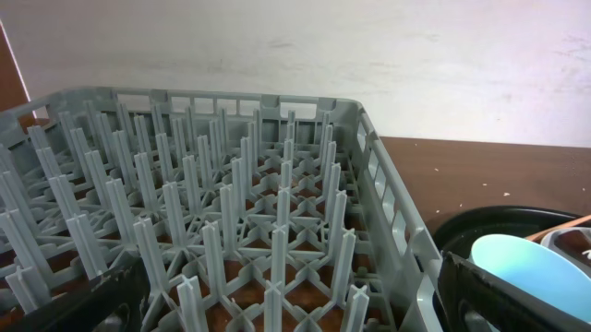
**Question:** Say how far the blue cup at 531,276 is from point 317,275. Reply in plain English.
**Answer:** roughly 6.9 inches

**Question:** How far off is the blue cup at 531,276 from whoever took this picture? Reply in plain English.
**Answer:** Maybe 9.3 inches.

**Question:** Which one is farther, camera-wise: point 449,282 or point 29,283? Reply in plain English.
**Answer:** Probably point 29,283.

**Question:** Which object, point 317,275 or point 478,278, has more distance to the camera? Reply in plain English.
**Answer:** point 317,275

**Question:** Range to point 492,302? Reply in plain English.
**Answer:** Somewhere near 2.8 inches.

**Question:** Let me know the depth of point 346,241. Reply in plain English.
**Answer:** The depth is 9.1 inches.

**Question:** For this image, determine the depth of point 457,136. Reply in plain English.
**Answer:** Its depth is about 24.7 inches.

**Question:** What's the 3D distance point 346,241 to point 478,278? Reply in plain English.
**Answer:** My estimate is 6.3 inches.

